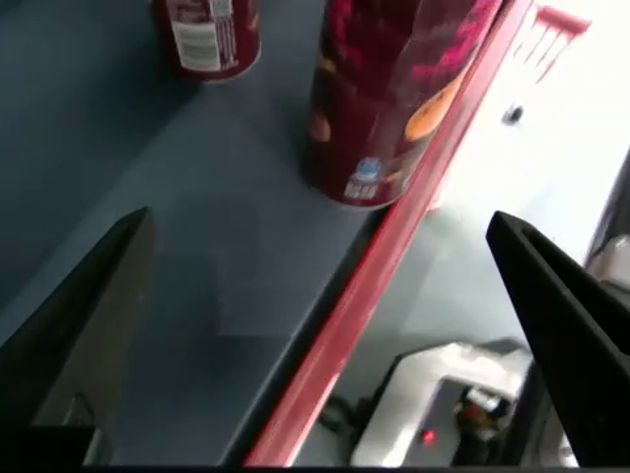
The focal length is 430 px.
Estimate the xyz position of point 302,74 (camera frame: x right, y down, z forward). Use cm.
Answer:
(-0.9, -10.7, 28.8)

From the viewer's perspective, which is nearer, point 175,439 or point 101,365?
point 101,365

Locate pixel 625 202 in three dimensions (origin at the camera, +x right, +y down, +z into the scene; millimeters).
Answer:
(321, -34, 464)

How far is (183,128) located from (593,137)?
168.4cm

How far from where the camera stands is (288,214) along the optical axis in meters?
0.25

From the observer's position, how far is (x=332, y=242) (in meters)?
0.24

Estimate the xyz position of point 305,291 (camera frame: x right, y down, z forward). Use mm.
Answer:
(-6, 29, 228)

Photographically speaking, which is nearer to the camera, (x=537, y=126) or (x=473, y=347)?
(x=473, y=347)

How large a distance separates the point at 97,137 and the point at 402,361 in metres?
0.84

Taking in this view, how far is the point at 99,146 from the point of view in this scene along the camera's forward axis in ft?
0.84

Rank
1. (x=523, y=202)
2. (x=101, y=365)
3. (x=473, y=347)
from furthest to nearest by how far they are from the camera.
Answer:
(x=523, y=202) → (x=473, y=347) → (x=101, y=365)

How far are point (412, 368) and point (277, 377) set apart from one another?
31.87 inches

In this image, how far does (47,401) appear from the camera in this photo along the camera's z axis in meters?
0.07

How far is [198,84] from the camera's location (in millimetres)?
280

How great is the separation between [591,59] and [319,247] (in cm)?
188.5

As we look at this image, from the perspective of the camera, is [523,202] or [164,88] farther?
[523,202]

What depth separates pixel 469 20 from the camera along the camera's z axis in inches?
5.73

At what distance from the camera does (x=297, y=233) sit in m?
0.24

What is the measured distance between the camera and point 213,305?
0.22 metres

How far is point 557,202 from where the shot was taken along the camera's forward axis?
142.9 centimetres

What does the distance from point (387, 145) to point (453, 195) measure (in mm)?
1257

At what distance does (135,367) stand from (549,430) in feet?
1.13

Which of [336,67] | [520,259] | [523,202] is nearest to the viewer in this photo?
[520,259]
